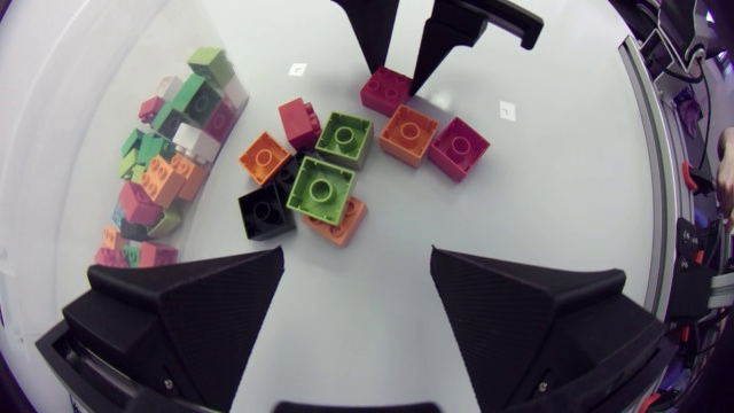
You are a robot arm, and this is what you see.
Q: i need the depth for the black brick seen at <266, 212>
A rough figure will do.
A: 0.18 m.
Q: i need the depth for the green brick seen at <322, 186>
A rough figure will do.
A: 0.15 m.
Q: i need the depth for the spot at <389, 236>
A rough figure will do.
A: 0.18 m.
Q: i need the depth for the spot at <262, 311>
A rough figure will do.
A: 0.08 m.
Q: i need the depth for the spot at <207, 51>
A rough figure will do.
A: 0.15 m.
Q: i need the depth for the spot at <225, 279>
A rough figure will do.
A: 0.06 m.
